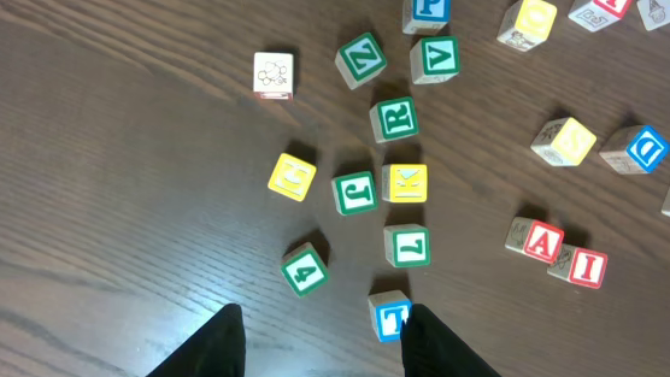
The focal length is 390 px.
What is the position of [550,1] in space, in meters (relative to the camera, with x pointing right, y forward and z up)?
(0.192, 0.355, 0.168)

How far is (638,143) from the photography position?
0.334 metres

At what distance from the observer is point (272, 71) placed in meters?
0.300

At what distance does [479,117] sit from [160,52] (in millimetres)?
279

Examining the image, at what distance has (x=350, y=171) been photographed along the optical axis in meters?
0.340

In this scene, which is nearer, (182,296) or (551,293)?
(182,296)

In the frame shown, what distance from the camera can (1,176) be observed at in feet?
1.016

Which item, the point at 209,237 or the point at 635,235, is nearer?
the point at 209,237

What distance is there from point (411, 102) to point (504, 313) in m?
0.209

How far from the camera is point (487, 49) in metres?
0.350

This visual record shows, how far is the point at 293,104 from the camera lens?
333 mm

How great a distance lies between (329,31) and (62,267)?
0.301 metres

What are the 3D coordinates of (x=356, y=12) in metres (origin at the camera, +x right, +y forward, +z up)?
(0.018, 0.337, 0.151)

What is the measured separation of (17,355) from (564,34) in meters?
0.551

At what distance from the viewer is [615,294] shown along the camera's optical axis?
37.0 cm

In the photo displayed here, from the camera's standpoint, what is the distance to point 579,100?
360 millimetres

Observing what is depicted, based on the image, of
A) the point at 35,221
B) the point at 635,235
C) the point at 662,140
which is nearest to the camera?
the point at 35,221

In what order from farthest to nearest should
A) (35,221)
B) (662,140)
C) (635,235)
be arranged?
1. (635,235)
2. (662,140)
3. (35,221)

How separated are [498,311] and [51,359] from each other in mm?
391

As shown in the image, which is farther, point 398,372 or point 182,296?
point 398,372

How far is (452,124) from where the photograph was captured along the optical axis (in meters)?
0.349

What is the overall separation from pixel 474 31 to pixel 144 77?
287mm

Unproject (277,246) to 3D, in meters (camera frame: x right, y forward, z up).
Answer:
(-0.050, 0.336, -0.050)
